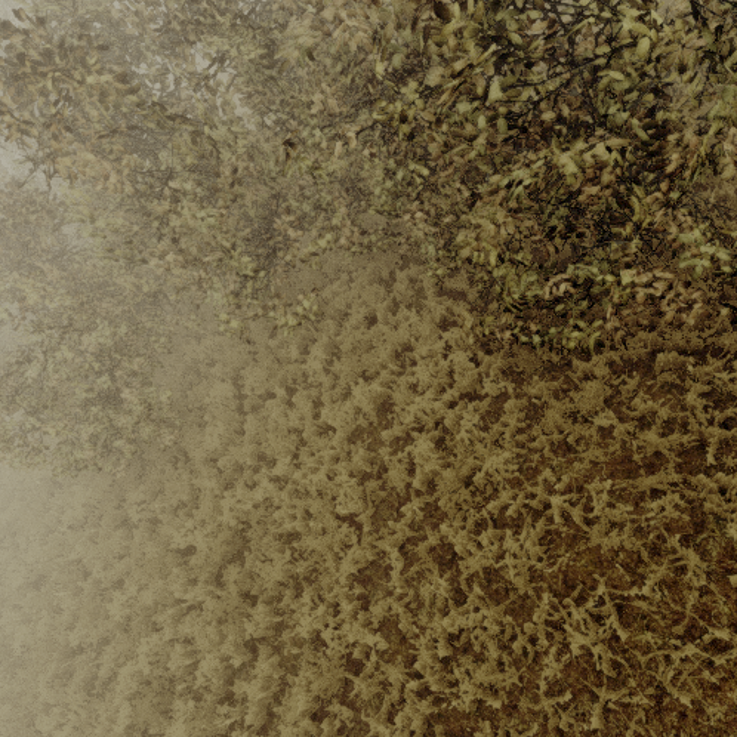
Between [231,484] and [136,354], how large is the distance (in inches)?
127

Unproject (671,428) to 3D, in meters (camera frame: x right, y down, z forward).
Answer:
(3.82, 0.74, 5.93)

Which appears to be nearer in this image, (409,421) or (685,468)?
(685,468)

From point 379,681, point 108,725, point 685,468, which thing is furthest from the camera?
point 108,725

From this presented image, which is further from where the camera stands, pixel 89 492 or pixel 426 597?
pixel 89 492

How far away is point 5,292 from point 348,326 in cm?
656

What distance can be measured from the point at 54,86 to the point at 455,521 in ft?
22.4

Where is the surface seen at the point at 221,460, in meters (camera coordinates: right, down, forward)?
(-2.84, 1.76, 9.29)

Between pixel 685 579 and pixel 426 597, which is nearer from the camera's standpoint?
pixel 685 579

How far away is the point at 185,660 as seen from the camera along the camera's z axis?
25.8 ft

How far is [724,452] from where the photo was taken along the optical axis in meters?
5.55

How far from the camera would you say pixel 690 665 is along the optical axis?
4.95 metres

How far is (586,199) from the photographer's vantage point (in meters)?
4.21

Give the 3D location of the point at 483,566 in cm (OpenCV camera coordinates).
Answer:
(152, 258, 632)

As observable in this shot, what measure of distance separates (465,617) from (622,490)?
248 cm

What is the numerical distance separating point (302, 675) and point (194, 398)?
20.6ft

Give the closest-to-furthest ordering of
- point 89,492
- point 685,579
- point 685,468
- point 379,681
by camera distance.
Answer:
point 685,579 < point 685,468 < point 379,681 < point 89,492

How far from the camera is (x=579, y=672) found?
5.40 meters

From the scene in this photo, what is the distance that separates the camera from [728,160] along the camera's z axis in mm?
3351

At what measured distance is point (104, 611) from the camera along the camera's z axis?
942 cm

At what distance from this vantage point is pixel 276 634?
24.8 ft

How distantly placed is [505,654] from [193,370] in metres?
9.00

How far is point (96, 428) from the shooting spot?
30.2 feet
